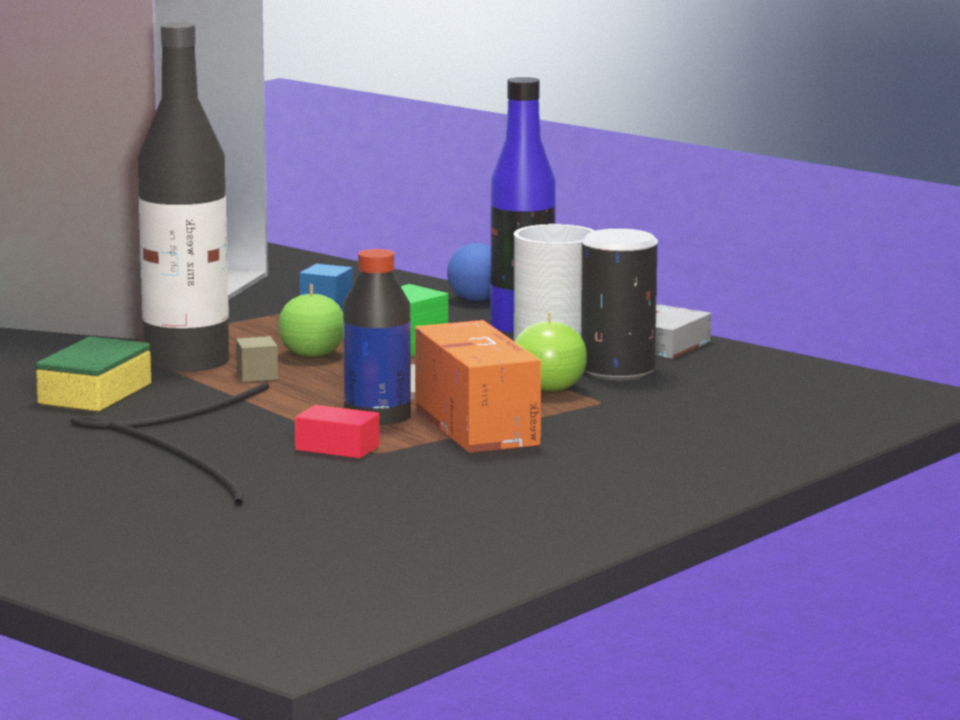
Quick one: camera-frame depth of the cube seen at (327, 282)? It's about 9.1 feet away.
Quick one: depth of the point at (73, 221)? It's about 8.8 feet away.
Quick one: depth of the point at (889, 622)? It's about 14.6 feet away.
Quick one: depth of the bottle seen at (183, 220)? It's about 8.4 feet away.
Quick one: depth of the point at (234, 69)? It's about 9.5 feet away.
